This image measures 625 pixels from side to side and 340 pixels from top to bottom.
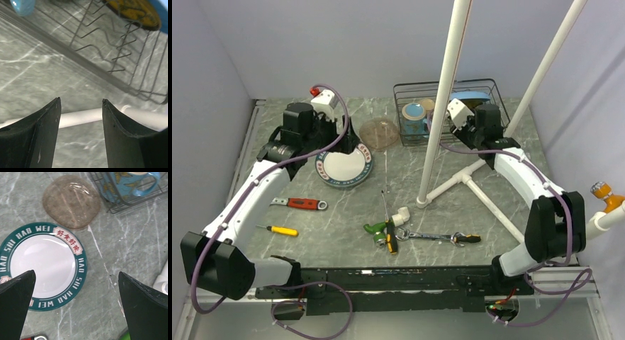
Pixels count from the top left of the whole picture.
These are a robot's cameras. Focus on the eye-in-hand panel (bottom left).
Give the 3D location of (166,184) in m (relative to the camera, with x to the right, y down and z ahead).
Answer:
(0.274, -0.239, 0.500)

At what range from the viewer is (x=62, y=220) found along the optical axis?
0.400 meters

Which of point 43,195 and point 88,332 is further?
point 43,195

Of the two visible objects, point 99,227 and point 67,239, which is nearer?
point 67,239

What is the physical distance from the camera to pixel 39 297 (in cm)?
33.4

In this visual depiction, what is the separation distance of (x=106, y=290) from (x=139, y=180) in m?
0.266

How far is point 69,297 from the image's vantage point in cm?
33.8

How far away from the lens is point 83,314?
369 mm

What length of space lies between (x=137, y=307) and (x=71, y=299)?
0.830 feet

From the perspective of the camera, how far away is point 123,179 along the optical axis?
0.323 metres

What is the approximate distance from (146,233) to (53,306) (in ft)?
1.091

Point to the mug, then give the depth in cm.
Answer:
(123,184), 33.5 cm

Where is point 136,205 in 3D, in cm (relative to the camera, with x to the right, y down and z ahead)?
(15.8, -15.2, 45.9)

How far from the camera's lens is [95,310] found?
37.7 cm

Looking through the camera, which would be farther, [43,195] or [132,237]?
[132,237]

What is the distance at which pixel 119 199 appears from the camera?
32.1 centimetres

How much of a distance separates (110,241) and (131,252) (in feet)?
0.229

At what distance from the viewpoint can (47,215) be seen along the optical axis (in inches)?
15.54

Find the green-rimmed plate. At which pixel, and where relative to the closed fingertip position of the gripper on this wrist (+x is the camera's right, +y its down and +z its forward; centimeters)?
(41, 265), offset (-9.2, 0.4, 20.3)
